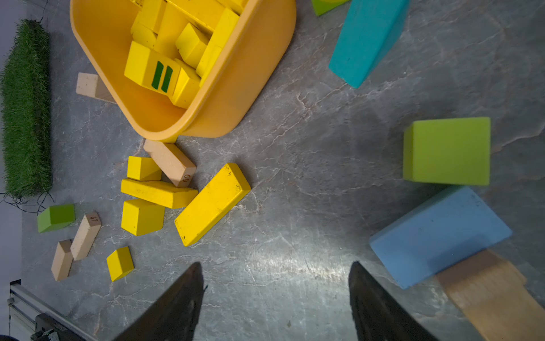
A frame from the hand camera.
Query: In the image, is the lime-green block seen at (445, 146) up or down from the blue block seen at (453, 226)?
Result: up
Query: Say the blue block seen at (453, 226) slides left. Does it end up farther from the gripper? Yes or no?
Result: No.
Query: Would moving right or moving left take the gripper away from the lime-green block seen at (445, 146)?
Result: left
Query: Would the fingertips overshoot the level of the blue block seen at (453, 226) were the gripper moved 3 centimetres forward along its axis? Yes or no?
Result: Yes.
